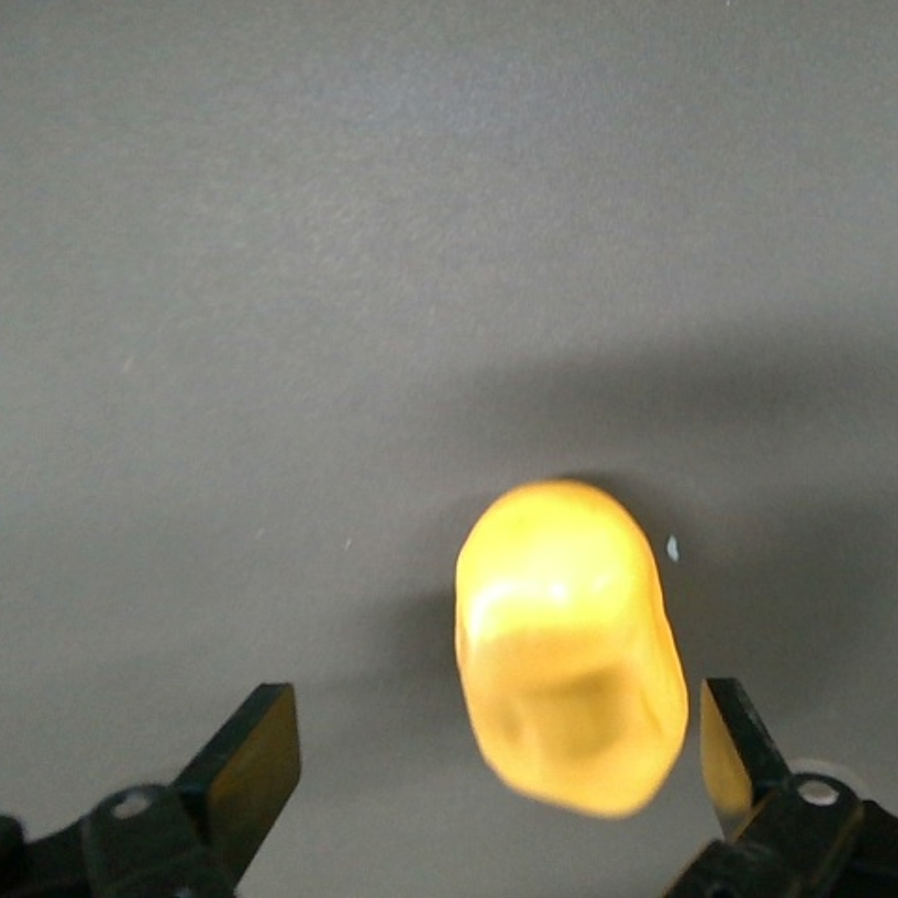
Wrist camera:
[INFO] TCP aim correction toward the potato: right by 1.5 centimetres; up by 1.8 centimetres
